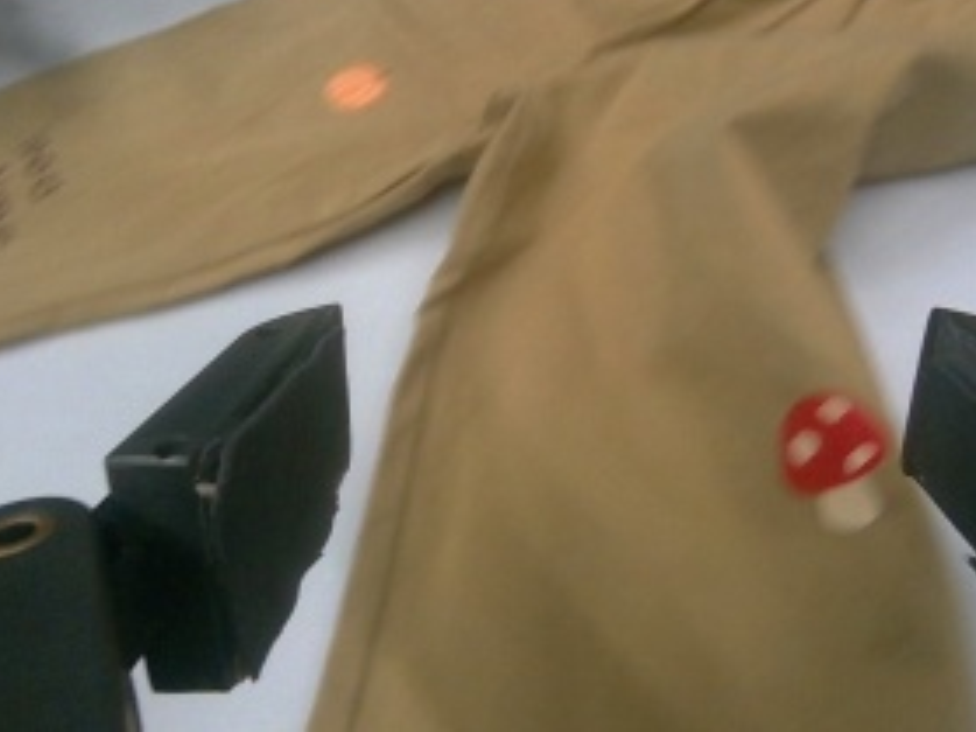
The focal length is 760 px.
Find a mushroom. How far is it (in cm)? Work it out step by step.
Pixel: (834, 443)
Endpoints: (834, 394), (834, 530)
Size in pixels = 530 - 394 = 136 px
True size: about 2.8 cm
Distance = focal length * true size / size in pixels = 760 * 2.8 / 136 = 15.6 cm
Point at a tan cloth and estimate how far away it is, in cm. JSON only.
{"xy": [680, 57], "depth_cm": 26.1}
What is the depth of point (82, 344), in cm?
22.9
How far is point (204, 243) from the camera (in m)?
0.251
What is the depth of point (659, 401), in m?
0.200
